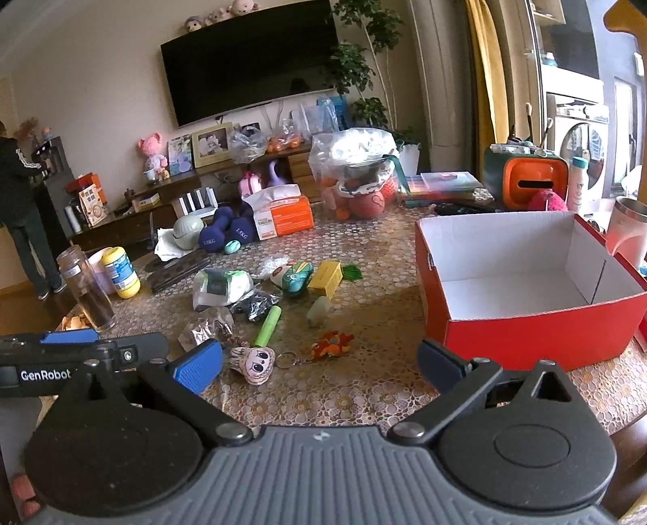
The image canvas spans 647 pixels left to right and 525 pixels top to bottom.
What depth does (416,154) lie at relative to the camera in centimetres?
178.0

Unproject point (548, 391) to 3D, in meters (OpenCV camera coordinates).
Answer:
(0.068, 0.036, 0.066)

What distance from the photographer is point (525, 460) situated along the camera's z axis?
0.039 metres

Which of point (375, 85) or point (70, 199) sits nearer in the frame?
point (375, 85)

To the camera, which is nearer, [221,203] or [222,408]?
[222,408]

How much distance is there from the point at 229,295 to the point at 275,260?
128mm

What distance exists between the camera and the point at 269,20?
144.4cm

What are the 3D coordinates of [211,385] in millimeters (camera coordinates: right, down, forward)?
(-142, 151, 355)

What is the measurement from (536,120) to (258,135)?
65.22 inches

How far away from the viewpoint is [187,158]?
2007 mm

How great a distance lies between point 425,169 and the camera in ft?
6.217

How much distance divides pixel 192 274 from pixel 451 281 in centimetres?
51.9

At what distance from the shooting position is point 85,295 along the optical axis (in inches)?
17.76

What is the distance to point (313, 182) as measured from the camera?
1.829m

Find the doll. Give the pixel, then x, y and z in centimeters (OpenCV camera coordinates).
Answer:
(255, 366), at (-7.8, 11.5, 34.3)

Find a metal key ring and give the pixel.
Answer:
(287, 358)

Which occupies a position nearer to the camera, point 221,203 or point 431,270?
point 431,270

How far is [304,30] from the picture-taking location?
1.489 meters

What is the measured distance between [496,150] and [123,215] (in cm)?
232.8
